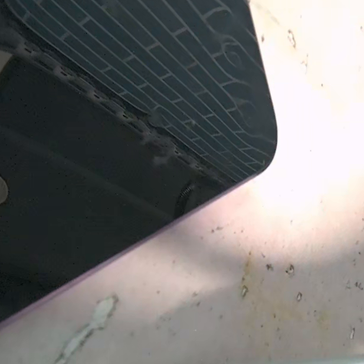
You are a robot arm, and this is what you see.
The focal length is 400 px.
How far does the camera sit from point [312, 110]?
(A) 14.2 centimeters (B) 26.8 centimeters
(A)
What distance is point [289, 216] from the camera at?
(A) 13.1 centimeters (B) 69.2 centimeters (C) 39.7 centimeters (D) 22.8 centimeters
(A)
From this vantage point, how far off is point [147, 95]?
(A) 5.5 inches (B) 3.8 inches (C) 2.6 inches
(B)
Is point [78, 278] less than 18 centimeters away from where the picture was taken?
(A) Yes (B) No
(A)
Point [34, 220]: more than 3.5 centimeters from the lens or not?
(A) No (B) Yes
(B)
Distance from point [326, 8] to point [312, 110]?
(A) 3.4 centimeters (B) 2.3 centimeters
(A)
